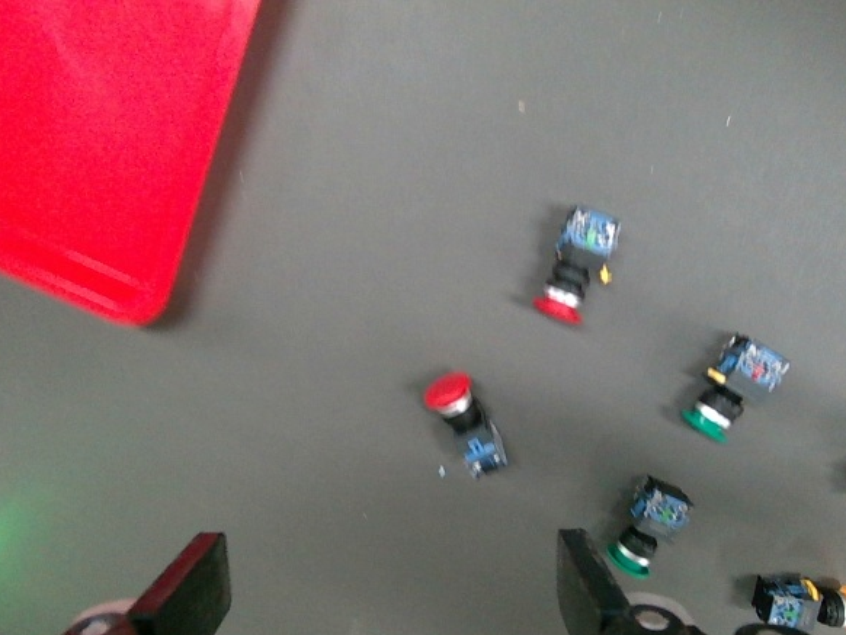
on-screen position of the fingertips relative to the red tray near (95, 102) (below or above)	below
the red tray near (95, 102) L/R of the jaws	left
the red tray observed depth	15.9 in
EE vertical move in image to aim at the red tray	up
